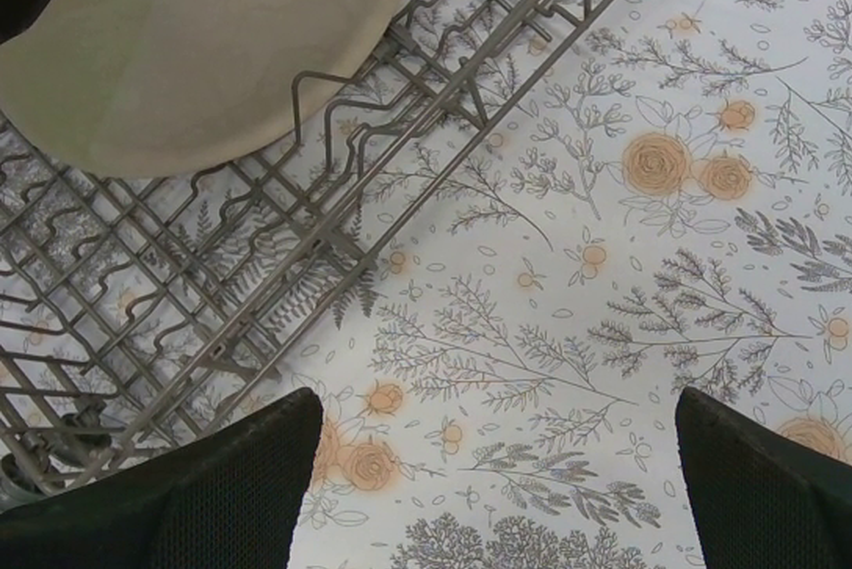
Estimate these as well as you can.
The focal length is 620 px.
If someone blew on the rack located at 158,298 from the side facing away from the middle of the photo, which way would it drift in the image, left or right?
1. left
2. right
2.

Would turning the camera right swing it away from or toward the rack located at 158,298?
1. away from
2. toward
1.

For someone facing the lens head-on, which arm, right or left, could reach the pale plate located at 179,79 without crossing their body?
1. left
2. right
2.

